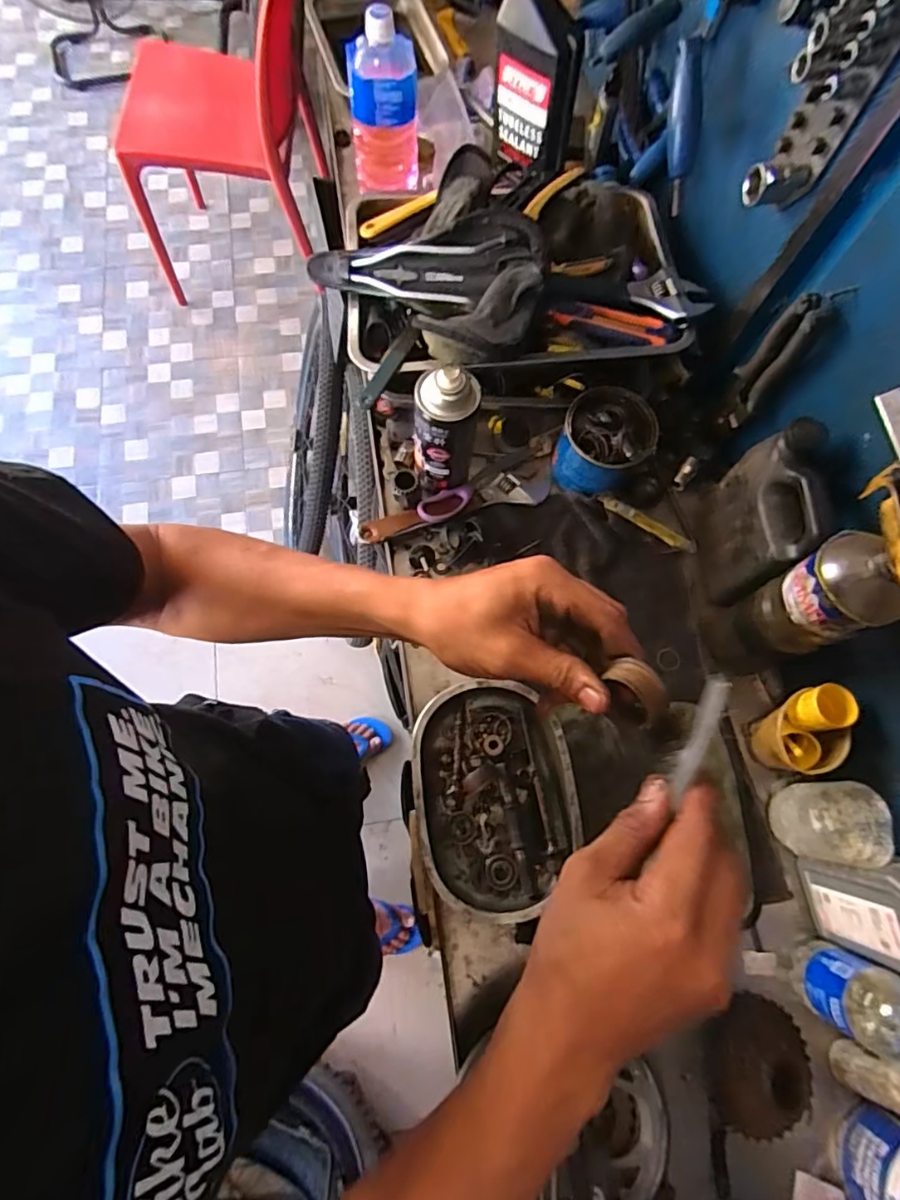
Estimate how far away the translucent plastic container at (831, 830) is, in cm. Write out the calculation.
Edge pixels: (769, 824), (893, 824)
Physical size ~ 11.9 cm
Size in pixels = 893 - 769 = 124 px
Focal length ~ 570 px
Distance from the camera = focal length * physical size / size in pixels = 570 * 11.9 / 124 = 54.7 cm
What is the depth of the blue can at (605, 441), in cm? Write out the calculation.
Edge pixels: (605, 386), (605, 494)
Physical size ~ 12.6 cm
Size in pixels = 494 - 386 = 108 px
Distance from the camera = focal length * physical size / size in pixels = 570 * 12.6 / 108 = 66.5 cm
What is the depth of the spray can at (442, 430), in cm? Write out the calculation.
Edge pixels: (445, 365), (442, 491)
Physical size ~ 13.3 cm
Size in pixels = sqrt((445 - 442)**2 + (491 - 365)**2) = 126 px
Distance from the camera = focal length * physical size / size in pixels = 570 * 13.3 / 126 = 60.2 cm
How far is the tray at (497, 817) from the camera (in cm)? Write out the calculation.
Edge pixels: (474, 680), (515, 925)
Physical size ~ 24.8 cm
Size in pixels = sqrt((515 - 474)**2 + (925 - 680)**2) = 248 px
Distance from the camera = focal length * physical size / size in pixels = 570 * 24.8 / 248 = 57.0 cm
